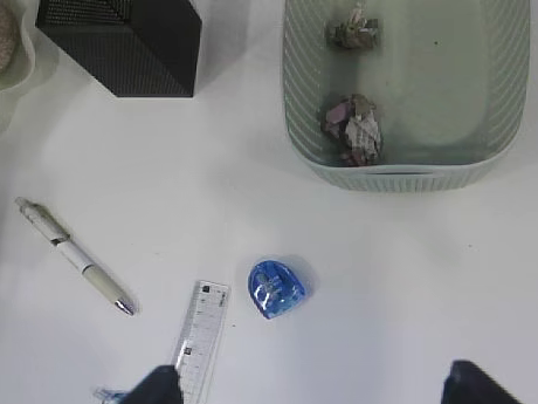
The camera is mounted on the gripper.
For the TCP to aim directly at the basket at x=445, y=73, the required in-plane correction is 11.3 cm to the right and 1.9 cm up.
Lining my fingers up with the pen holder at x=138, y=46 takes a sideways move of 11.3 cm to the left.
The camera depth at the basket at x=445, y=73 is 44.7 cm.
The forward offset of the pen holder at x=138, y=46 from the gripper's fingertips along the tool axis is 33.7 cm.
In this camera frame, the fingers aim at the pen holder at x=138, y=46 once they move up.
